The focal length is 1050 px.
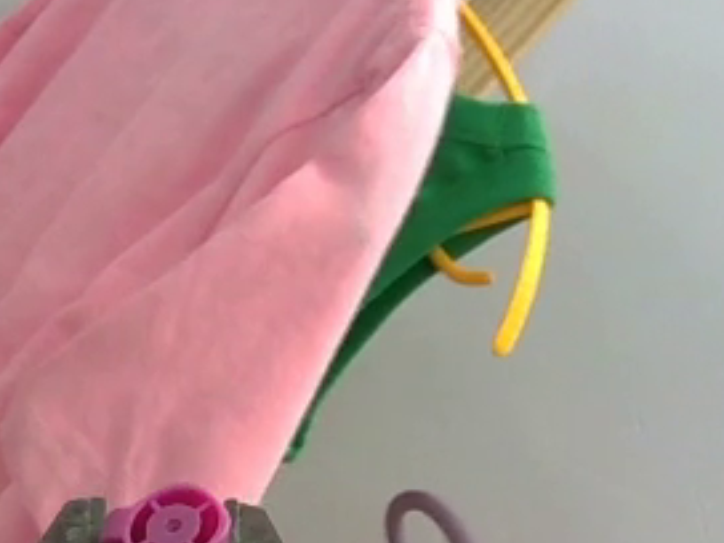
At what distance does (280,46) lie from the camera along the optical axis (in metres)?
0.368

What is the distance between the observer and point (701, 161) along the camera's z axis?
0.750 metres

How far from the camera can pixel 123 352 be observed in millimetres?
299

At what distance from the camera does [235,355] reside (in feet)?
0.958

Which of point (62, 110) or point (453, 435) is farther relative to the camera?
point (453, 435)

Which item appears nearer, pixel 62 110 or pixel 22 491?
pixel 22 491

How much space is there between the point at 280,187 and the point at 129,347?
0.063 meters

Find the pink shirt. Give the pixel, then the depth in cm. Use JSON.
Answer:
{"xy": [115, 222], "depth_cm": 39.9}

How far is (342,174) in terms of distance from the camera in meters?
0.298

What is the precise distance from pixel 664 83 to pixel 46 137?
44.0 centimetres

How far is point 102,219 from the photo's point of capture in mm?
407

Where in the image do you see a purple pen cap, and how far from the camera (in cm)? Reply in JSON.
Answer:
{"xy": [174, 536], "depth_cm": 11.5}

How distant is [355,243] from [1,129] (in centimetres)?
32.4

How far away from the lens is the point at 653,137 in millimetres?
760

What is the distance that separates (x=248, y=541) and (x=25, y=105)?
1.544 feet

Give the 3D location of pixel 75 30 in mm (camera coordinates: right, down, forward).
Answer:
(-147, -124, 536)

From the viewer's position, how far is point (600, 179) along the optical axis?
30.22 inches

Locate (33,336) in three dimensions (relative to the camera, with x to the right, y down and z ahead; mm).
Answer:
(-126, 24, 388)
